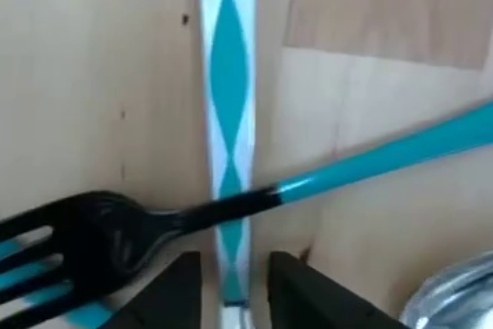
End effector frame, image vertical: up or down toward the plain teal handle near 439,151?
up
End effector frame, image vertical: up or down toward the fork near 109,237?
up
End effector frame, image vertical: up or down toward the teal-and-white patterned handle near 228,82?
up
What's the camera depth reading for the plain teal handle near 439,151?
around 98 mm
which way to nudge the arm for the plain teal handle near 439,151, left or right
right
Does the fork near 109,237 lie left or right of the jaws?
left
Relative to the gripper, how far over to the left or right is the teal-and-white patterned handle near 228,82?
left 4 mm
